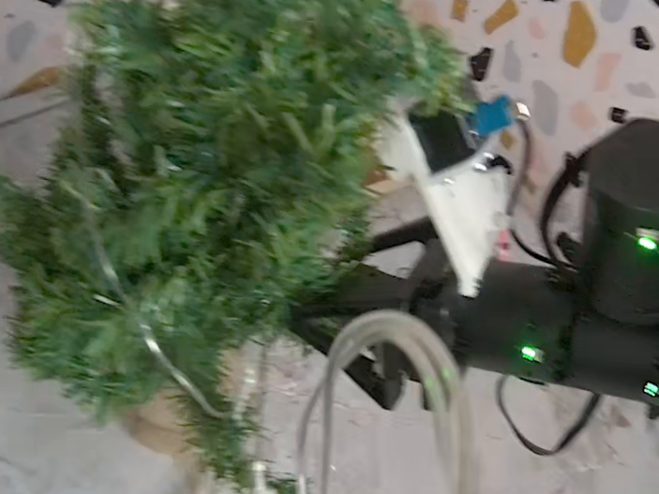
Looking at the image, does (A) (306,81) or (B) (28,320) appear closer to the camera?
(A) (306,81)

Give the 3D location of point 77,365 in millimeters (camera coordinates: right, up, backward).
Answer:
(-121, -55, -304)

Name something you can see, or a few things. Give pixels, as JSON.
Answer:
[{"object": "clear string light", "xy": [456, 453]}]

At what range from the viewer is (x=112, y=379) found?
12.48 inches

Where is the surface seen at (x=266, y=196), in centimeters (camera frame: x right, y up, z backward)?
(-2.6, 1.7, -26.8)

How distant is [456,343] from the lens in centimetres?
30.9

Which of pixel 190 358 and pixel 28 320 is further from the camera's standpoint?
pixel 190 358

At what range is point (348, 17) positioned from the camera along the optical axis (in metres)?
0.224

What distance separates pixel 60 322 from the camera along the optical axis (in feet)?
0.959

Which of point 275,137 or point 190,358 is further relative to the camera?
point 190,358

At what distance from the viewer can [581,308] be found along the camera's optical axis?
0.920 feet

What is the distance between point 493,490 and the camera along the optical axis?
1.869 ft

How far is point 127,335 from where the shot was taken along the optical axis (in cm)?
30.1

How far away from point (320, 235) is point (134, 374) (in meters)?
0.122

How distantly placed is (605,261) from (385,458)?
0.350 metres

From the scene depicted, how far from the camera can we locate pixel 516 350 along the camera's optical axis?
11.71 inches

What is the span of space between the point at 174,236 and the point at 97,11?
0.280ft

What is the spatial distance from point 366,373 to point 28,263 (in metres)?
0.167
